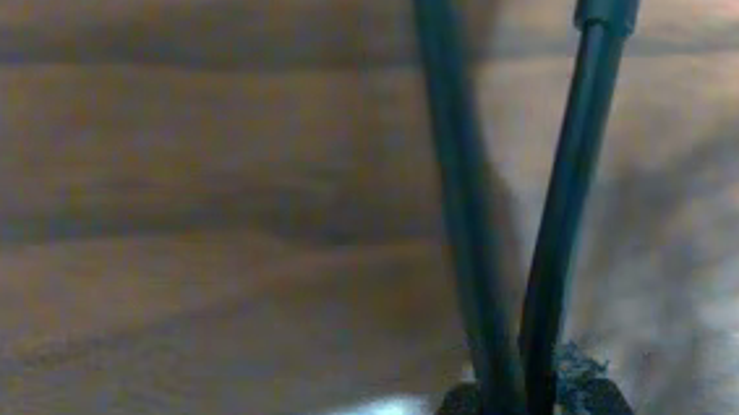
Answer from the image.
(1) camera to point (476, 1) distance pls
(Unit: centimetres)
Solution: Roughly 9.7 cm.
(2) Point (502, 150) — depth? (Unit: centimetres)
Solution: Maybe 10.2 cm.
(3) From the camera, how far is point (330, 189)? (Unit: centimetres)
Solution: Roughly 9.8 cm from the viewpoint.
(4) For this image, determine the depth of point (22, 6). (Unit: centimetres)
Solution: 8.7 cm.
(5) camera to point (163, 43) distance pls
(Unit: centimetres)
Solution: 9.0 cm, roughly.
(6) Does point (567, 244) sit beyond the 20 cm mark from the camera? Yes or no?
Solution: no
(7) Range to point (361, 139)? (Unit: centimetres)
Solution: The depth is 9.7 cm.
